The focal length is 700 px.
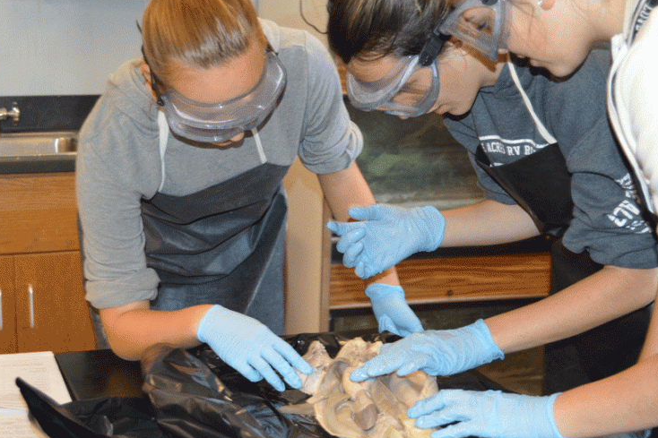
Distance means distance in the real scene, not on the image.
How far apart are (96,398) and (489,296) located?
1964 millimetres

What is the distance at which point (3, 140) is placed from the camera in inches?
114

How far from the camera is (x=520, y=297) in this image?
2885mm

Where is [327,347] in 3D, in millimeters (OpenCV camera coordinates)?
(-3, 265, 1435)

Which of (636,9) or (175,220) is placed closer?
(636,9)

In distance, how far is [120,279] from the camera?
1482 mm

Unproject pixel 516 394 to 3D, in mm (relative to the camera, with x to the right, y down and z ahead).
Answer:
(316, 296, 1179)

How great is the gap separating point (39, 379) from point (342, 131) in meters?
0.91

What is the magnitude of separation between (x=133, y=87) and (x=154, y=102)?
6 centimetres

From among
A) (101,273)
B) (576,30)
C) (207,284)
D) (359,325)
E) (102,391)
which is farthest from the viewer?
(359,325)

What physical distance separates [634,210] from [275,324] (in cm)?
109

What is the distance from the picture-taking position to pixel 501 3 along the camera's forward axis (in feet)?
3.29

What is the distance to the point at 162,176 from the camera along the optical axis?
1.55 meters

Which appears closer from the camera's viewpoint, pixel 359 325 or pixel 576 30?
pixel 576 30

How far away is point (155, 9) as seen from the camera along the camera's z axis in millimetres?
1275

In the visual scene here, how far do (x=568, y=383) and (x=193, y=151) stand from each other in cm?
106

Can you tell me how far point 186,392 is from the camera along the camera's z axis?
110cm

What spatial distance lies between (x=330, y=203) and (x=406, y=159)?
33.8 inches

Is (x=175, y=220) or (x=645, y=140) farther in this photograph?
(x=175, y=220)

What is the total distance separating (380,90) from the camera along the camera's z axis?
3.97 ft

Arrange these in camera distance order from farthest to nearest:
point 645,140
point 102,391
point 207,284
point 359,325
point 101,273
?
point 359,325
point 207,284
point 101,273
point 102,391
point 645,140

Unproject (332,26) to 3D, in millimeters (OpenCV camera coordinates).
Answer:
(5, -321, 1180)

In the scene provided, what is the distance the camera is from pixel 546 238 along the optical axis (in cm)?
283
